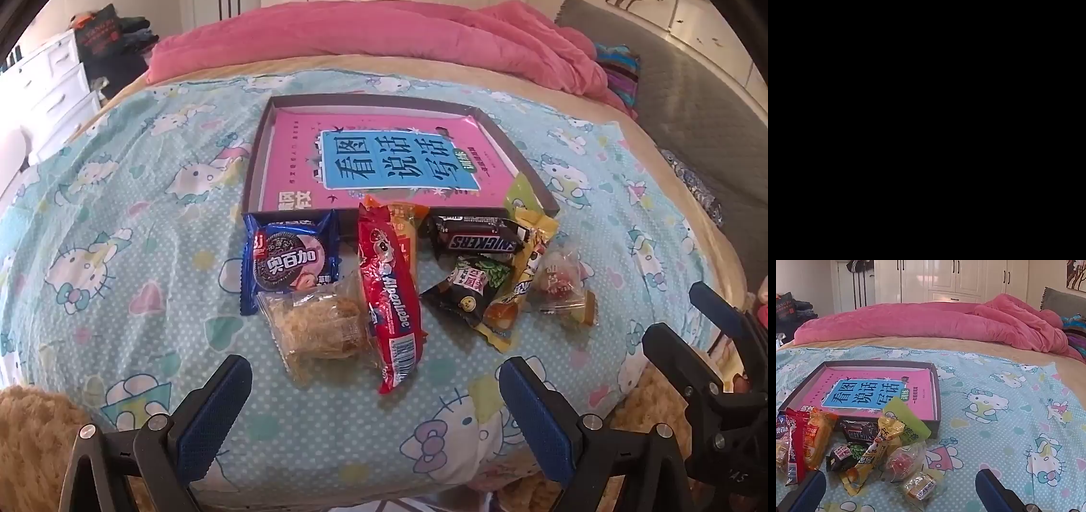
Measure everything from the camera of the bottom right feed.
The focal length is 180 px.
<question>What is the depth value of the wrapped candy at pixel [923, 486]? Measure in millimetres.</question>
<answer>181 mm</answer>
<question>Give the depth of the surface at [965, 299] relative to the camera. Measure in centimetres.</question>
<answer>256.2 cm</answer>
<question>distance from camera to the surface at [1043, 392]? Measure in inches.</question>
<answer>17.5 in</answer>
